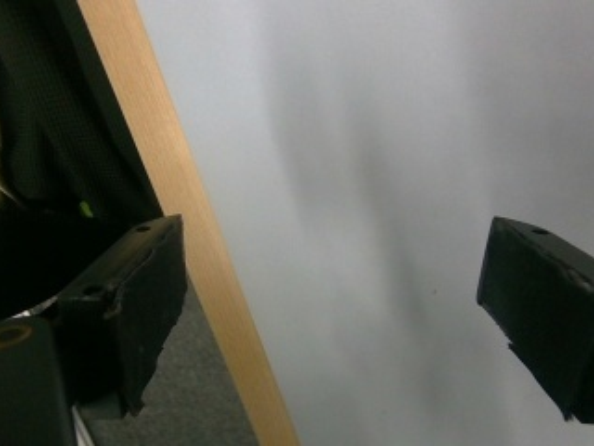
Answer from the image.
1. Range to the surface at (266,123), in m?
roughly 0.155 m
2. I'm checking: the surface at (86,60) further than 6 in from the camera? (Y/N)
Y
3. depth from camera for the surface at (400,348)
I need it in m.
roughly 0.173 m
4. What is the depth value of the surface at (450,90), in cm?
roughly 14.1 cm
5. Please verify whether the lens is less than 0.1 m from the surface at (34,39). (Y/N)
N
